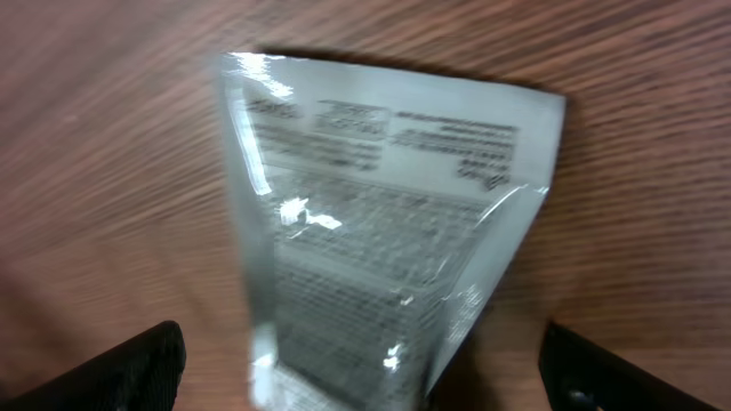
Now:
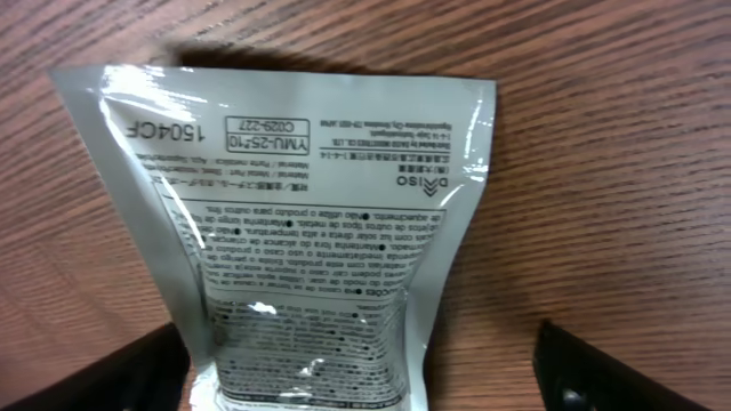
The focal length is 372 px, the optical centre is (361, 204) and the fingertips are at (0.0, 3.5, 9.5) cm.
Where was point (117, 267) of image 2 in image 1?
[207, 252]
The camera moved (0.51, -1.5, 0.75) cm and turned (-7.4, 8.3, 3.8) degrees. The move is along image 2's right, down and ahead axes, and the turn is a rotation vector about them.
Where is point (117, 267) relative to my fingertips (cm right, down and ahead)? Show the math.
In image 1: (207, 252)
Lens distortion: small
Without the rotation = (207, 252) rotated by (7.4, -8.3, -3.8) degrees = (144, 218)
Disparity in y = 218 - 267 = -49 px
Pixels from centre = 218 - 204 = 14 px
Depth = (focal length · move down - pixels from centre · move ahead) / disparity = (372 · (-1.5) - 14 · 0.75) / (-49) = (-558 - 10.5) / (-49) = -568.5 / (-49) = 11.6 cm
Right of the camera = (x - centre x) · depth / focal length = (117 - 361) · 11.6 / 372 = -7.6 cm
Down from the camera = (y - centre y) · depth / focal length = (267 - 204) · 11.6 / 372 = 2.0 cm
From the fingertips = (right, down, depth) - fingertips = (-7.6, 2.0, 11.6) - (0.0, 3.5, 9.5) = (-7.6, -1.5, 2.1) cm
Would closing now pinch that exact spot? no
